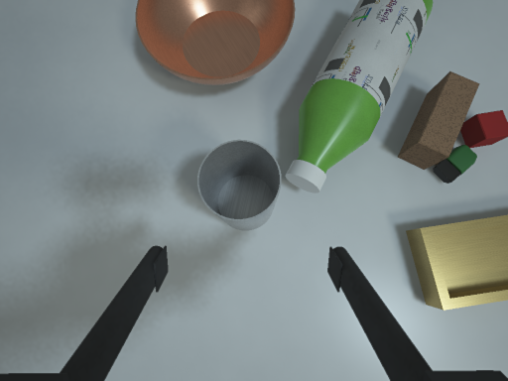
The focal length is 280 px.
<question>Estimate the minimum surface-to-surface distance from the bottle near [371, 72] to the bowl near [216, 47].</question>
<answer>~3.8 centimeters</answer>
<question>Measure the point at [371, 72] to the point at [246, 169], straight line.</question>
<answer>~12.2 centimeters</answer>
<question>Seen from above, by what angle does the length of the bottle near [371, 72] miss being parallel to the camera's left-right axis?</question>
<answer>~61°</answer>
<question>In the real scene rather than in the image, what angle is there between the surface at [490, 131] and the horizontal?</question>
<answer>~1°</answer>
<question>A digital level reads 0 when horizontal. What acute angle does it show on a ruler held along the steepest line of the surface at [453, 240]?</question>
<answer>~0°</answer>
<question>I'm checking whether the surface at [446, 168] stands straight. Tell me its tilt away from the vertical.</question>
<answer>~87°</answer>
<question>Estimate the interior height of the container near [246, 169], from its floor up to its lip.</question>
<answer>~7.6 centimeters</answer>
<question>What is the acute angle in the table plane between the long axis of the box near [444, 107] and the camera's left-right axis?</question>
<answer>~61°</answer>
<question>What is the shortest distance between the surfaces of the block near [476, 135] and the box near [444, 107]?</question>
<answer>~1.3 centimeters</answer>
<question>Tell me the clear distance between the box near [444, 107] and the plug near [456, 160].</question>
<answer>~0.5 centimeters</answer>
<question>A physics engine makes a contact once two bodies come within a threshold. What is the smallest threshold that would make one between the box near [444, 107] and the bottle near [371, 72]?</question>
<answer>~3.5 centimeters</answer>
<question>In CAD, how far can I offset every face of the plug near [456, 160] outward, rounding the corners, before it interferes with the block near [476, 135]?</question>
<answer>~0.7 centimeters</answer>
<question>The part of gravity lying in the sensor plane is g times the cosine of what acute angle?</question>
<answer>~77°</answer>
